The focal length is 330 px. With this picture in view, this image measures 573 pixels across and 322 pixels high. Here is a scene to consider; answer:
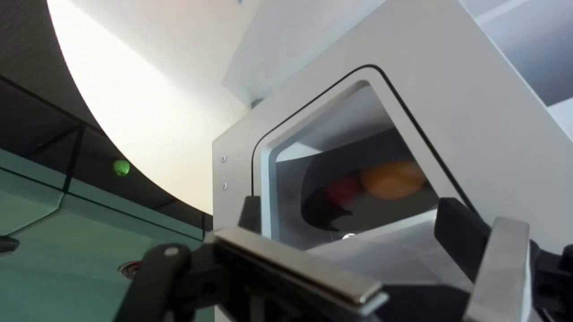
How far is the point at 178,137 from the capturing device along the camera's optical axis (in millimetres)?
436

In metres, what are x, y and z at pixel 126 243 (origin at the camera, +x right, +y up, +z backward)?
(-0.773, -0.385, -1.567)

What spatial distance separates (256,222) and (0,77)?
1.523 metres

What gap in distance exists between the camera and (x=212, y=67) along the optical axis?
0.351 metres

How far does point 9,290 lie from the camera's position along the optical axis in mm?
1482

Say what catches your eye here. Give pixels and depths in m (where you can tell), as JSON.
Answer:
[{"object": "door", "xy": [416, 63]}, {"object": "dark bowl", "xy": [344, 166], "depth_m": 0.307}]

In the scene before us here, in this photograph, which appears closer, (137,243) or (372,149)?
(372,149)

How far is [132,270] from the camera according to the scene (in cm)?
184.7

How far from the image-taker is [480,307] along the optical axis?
0.077m

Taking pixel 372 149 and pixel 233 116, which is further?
pixel 233 116

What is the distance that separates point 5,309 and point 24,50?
1136 mm

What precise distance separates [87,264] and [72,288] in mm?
172

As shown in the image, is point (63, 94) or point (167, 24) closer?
point (167, 24)

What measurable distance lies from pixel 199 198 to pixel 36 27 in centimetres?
96.9

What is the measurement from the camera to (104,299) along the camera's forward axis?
184.8cm

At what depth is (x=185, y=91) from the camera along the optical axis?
374 millimetres

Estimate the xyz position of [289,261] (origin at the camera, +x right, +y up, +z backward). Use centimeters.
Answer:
(0.0, -2.7, -8.9)

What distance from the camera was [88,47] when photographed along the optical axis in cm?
31.6
